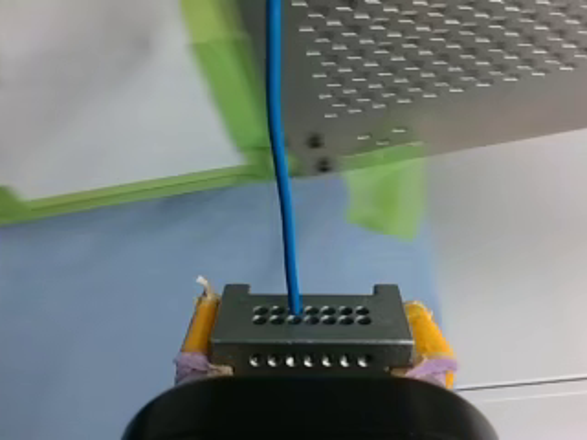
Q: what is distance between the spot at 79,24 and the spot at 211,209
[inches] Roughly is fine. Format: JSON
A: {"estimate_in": 10}
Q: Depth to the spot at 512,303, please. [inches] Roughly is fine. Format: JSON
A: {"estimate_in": 31}
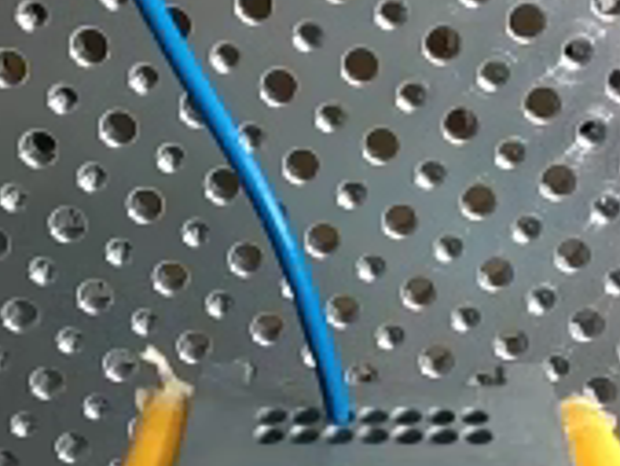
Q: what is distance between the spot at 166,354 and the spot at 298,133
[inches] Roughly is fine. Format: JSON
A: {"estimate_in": 3}
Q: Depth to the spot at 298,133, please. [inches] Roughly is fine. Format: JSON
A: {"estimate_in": 11}
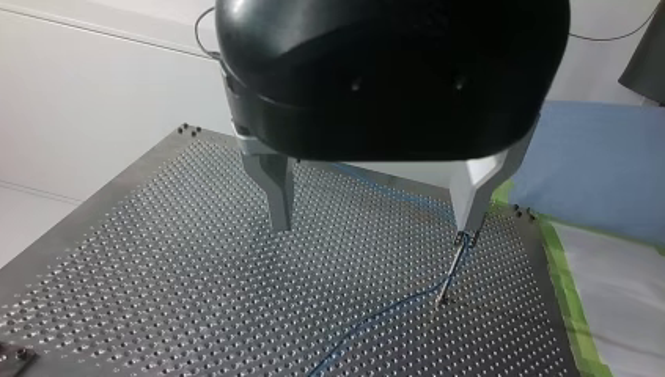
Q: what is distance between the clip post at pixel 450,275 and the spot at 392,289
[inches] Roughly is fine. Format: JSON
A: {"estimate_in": 4}
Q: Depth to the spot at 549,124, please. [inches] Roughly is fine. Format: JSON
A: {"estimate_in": 54}
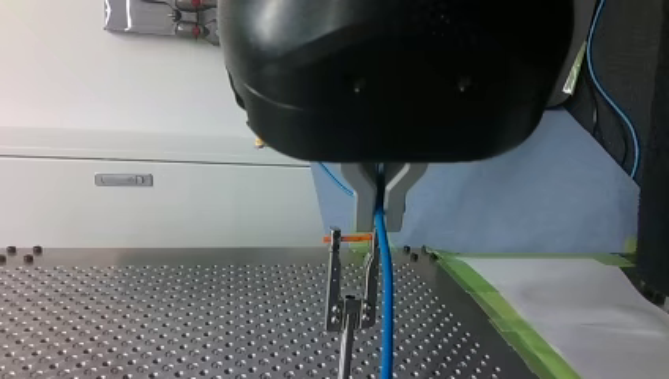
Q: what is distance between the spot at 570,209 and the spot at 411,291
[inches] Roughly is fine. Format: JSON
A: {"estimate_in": 21}
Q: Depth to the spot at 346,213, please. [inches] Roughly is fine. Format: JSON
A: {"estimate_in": 37}
